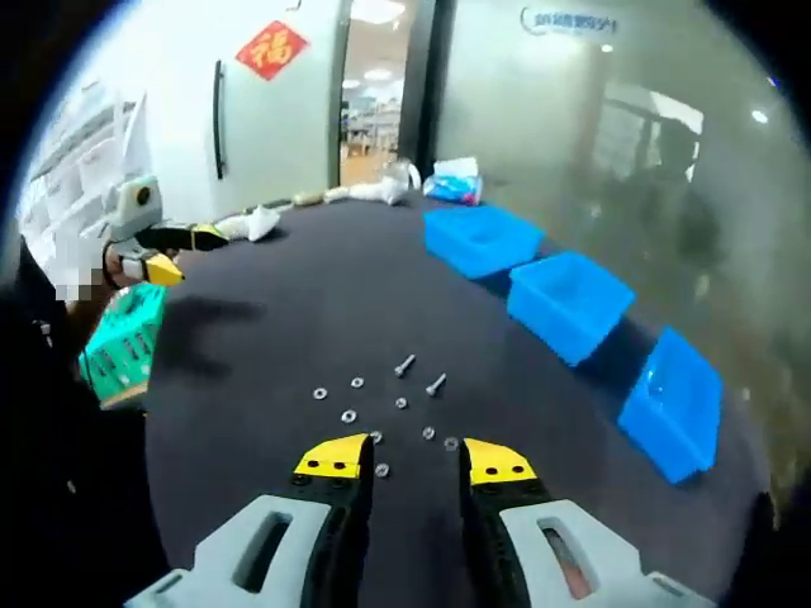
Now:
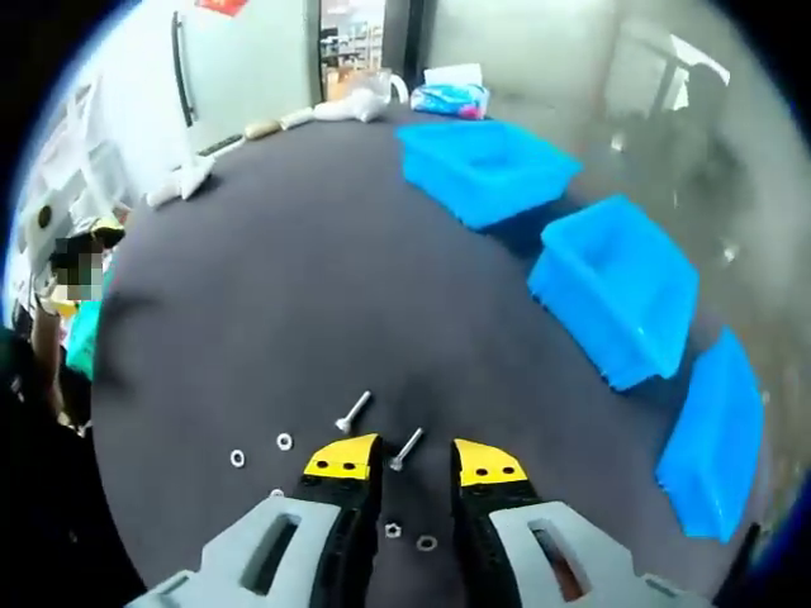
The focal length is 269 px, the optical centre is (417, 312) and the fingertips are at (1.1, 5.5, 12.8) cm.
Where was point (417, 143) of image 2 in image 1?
[430, 222]
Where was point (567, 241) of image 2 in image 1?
[532, 279]
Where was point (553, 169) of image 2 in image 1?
[526, 237]
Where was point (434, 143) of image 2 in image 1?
[442, 222]
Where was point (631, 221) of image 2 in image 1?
[583, 265]
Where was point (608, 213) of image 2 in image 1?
[566, 262]
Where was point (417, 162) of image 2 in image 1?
[432, 236]
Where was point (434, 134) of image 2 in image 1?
[442, 216]
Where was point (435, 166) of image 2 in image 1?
[444, 237]
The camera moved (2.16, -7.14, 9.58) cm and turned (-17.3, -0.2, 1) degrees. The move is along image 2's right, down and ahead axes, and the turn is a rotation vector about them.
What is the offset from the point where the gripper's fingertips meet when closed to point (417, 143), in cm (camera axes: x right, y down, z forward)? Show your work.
Same point in image 1: (430, 222)
Lens distortion: too large to triangulate
Depth by eye ≈ 20.4 cm
Right of the camera ≈ 0.0 cm
Down from the camera ≈ -14.9 cm
Offset = (right, down, depth) - fingertips = (0.0, -14.9, 20.4) - (1.1, 5.5, 12.8) = (-1.1, -20.4, 7.6) cm
Between the fingers? no
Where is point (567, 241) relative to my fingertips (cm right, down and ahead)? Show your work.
Same point in image 1: (532, 279)
Lens distortion: too large to triangulate
Depth by eye ≈ 16.4 cm
Right of the camera ≈ 10.5 cm
Down from the camera ≈ -5.0 cm
Offset = (right, down, depth) - fingertips = (10.5, -5.0, 16.4) - (1.1, 5.5, 12.8) = (9.4, -10.5, 3.6) cm
Between the fingers? no
